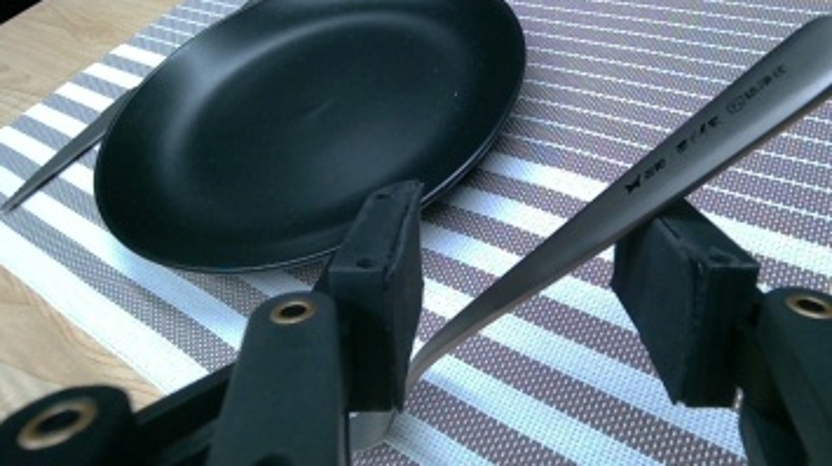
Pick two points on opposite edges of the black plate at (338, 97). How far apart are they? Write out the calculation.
Real size ≈ 20.4 cm
Opposite edges: (105, 223), (514, 14)
Apparent size = √((514 - 105)² + (223 - 14)²) = 459 px
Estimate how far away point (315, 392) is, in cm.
5.4
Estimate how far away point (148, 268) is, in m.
0.23
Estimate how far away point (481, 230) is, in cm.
20.6
